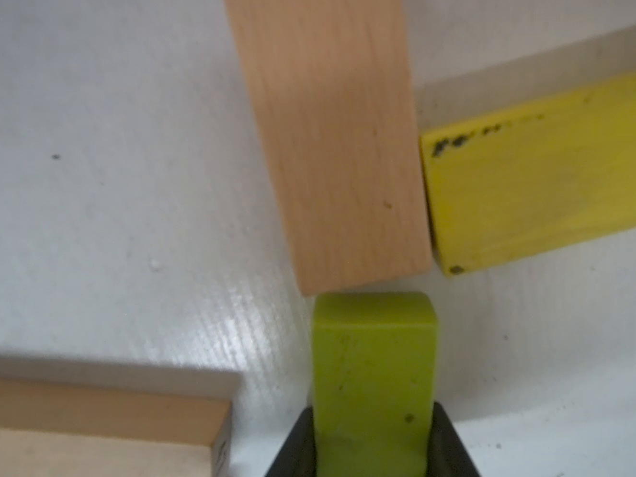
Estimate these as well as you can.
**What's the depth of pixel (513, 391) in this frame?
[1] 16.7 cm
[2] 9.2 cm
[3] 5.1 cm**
[2] 9.2 cm

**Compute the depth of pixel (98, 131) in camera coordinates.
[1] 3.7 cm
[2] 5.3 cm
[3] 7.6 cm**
[3] 7.6 cm

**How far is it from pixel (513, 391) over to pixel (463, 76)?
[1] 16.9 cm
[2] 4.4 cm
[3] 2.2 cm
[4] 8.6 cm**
[4] 8.6 cm

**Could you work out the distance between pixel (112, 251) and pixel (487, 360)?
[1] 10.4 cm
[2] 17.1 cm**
[1] 10.4 cm

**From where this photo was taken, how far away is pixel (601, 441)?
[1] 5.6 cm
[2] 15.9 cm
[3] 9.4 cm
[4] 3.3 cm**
[3] 9.4 cm

